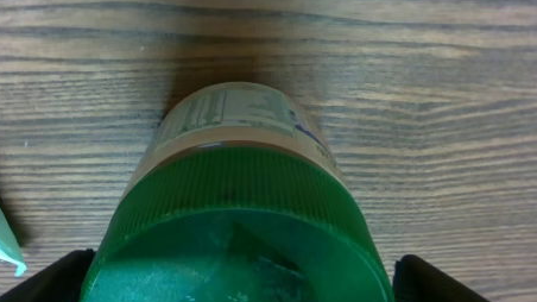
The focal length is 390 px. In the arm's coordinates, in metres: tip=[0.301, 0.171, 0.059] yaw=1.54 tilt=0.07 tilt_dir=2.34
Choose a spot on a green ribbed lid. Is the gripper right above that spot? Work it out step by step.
Green ribbed lid: at (237, 264)
Spot straight below the gripper: (241, 157)
Gap right in the image ≈ -0.004 m
Gap up in the image ≈ 0.021 m (measured parallel to the ground, though from here the point appears below the landing spot)
Image right, in the arm's axes = (cos(yaw), sin(yaw)) = (cos(1.54), sin(1.54)) = (0.031, 1.000)
Image up, in the arm's axes = (-sin(yaw), cos(yaw)) = (-1.000, 0.031)
Move = gap right × image right + gap up × image up = -0.004 × (0.031, 1.000) + 0.021 × (-1.000, 0.031) = (-0.021, -0.003) m
Goal = tip + move = (0.301, 0.171) + (-0.021, -0.003) = (0.280, 0.168) m
Distance to move = √((-0.021)² + (-0.003)²) = 0.021 m
Lined up (within 0.02 m)? 0.021 ≥ 0.02, so no
